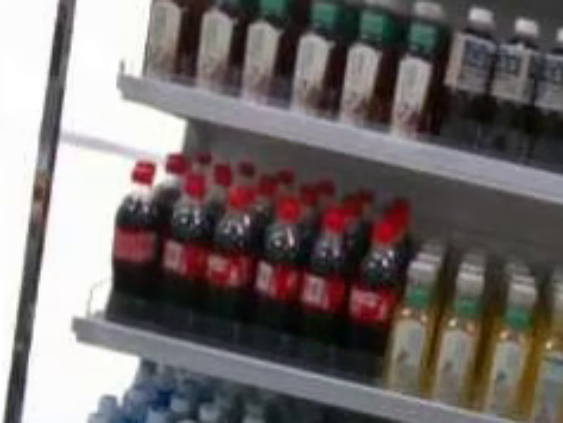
Prompt: Please tell me the depth of the spot at pixel (454, 103) as seen from the camera. (in cm) Tell me briefly.
Response: Somewhere near 109.5 centimetres.

Prompt: quick q: the spot at pixel (271, 305) under 200 centimetres from the cam?
Response: Yes

Prompt: Distance, the spot at pixel (62, 191) to the spot at pixel (62, 67) (cm)? Tell me briefly.
Response: Best guess: 79.9 centimetres.

Prompt: Estimate the distance between the camera and the spot at pixel (62, 67). (in cm) Tell me briefly.
Response: About 110.0 centimetres from the camera.

